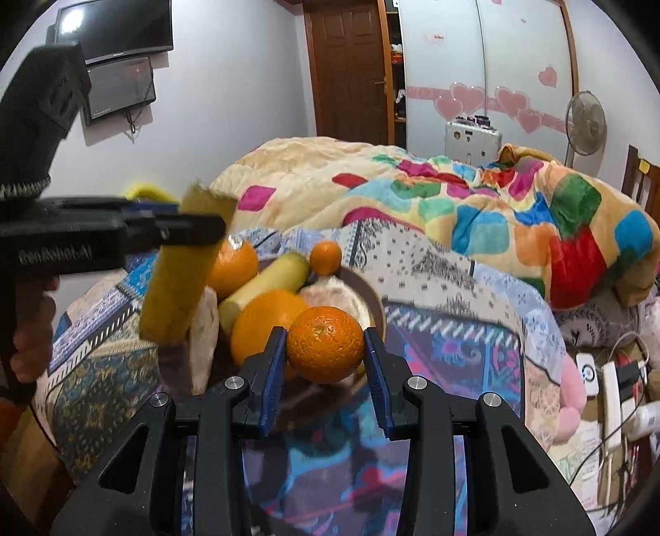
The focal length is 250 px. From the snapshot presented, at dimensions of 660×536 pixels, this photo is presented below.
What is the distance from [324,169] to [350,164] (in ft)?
0.305

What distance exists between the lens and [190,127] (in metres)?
1.204

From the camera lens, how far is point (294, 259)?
0.240 metres

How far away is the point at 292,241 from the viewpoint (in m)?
0.446

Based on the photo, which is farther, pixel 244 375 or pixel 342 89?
pixel 342 89

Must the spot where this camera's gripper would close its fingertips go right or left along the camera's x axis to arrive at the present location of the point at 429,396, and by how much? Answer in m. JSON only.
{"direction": "right", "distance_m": 0.032}

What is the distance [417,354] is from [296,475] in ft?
0.408

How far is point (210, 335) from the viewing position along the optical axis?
0.511ft

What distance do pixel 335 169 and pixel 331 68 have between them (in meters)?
2.227

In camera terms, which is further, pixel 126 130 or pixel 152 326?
pixel 126 130

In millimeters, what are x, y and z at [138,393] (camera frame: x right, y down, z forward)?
(-159, 104, 160)

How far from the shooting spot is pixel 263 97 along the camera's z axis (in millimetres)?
1713

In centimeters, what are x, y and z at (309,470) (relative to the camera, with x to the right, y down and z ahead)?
(-0.8, 11.8, 11.9)

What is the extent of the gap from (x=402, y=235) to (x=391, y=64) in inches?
69.54

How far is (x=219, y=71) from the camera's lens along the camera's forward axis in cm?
121.6

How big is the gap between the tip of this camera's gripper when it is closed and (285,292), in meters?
0.051

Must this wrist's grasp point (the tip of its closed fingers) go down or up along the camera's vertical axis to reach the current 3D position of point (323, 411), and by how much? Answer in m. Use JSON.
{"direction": "down", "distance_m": 0.043}

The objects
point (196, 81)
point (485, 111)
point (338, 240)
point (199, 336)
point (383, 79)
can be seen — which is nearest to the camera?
point (199, 336)

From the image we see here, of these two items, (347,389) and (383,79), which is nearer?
(347,389)

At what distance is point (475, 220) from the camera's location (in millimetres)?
429

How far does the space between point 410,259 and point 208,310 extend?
10.73 inches

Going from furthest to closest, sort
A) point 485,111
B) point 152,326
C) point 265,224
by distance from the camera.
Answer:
1. point 485,111
2. point 265,224
3. point 152,326

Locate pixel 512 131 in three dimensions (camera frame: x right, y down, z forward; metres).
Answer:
(1.359, -1.017, 1.235)

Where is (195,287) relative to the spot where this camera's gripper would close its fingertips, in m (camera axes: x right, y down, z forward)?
(-0.077, -0.028, 0.009)

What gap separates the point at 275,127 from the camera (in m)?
1.980

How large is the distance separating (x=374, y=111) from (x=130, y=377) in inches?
103.83

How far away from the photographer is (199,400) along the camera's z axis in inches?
2.69
